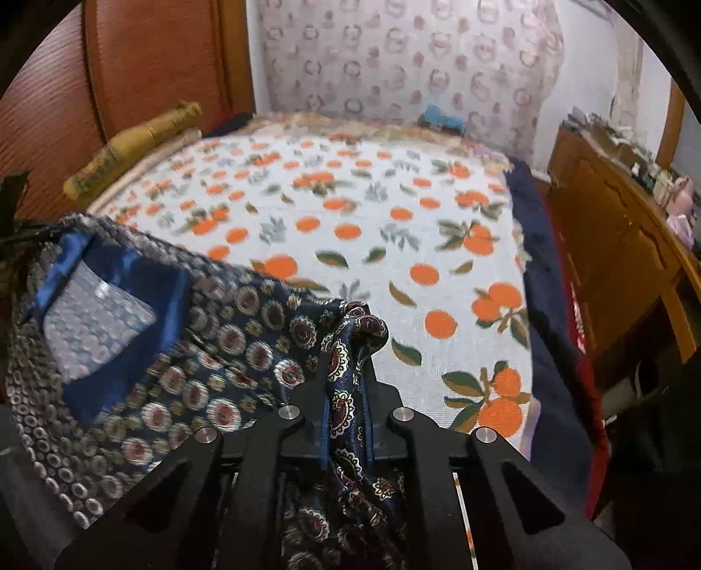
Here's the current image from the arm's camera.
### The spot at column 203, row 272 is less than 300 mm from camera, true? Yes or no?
Yes

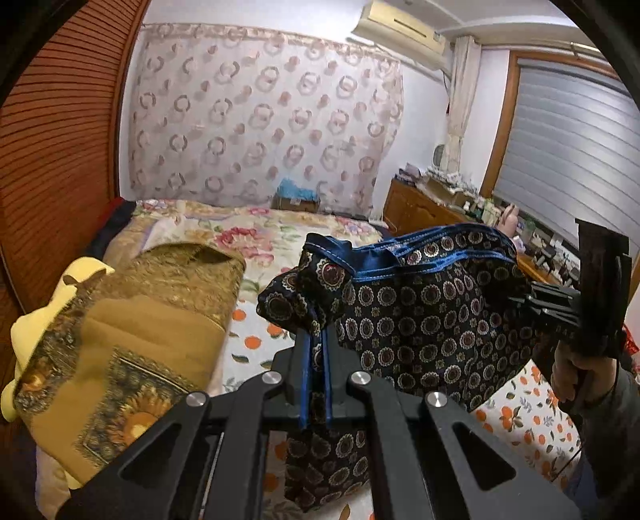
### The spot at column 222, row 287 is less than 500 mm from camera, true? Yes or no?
Yes

